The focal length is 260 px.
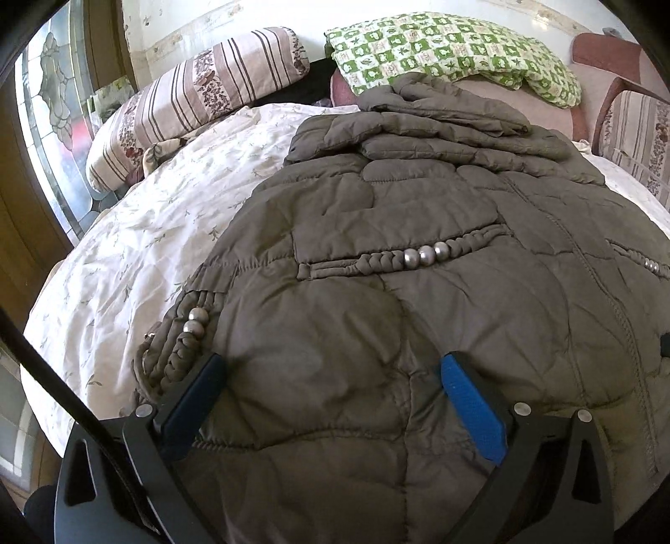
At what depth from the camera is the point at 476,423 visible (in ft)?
0.220

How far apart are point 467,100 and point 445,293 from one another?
1.345 ft

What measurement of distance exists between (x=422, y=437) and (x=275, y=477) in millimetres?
57

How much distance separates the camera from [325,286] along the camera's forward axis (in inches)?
4.94

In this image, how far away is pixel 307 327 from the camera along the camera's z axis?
0.109 metres

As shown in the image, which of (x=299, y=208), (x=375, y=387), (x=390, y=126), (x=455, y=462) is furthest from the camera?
(x=390, y=126)

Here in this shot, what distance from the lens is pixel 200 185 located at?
1.141 ft

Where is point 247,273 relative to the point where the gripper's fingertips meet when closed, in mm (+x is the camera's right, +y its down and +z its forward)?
(-48, -39, 9)

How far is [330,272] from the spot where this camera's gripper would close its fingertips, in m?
0.039

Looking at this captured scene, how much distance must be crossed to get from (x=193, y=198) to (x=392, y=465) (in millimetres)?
367

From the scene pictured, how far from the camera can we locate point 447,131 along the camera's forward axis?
24.2 centimetres

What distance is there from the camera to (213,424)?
0.086 m

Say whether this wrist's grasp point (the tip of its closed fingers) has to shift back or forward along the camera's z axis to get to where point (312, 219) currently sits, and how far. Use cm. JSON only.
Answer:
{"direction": "forward", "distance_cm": 3.6}

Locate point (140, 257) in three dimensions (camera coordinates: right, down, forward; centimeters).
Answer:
(-20.1, -2.4, 21.3)

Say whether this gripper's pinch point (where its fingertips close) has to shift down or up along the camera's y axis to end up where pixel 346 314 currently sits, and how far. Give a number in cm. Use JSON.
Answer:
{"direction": "up", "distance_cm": 1.9}

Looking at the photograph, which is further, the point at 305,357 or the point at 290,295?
the point at 290,295

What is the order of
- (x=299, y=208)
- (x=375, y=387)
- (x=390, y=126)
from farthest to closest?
(x=390, y=126), (x=299, y=208), (x=375, y=387)

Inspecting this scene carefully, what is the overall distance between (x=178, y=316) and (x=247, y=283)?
0.149ft

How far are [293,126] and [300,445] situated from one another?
23.98 inches

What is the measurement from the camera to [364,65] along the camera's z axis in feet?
1.474

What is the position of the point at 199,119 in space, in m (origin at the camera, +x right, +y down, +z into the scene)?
(-0.364, -0.438, 0.534)

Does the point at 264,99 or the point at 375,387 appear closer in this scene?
the point at 375,387

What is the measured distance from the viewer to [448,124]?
0.807ft

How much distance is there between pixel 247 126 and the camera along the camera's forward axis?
22.15 inches

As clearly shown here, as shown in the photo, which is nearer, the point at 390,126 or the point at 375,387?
the point at 375,387

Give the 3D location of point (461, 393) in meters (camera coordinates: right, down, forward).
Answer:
(0.047, 0.042, 0.080)

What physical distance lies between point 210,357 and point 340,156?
0.234 meters
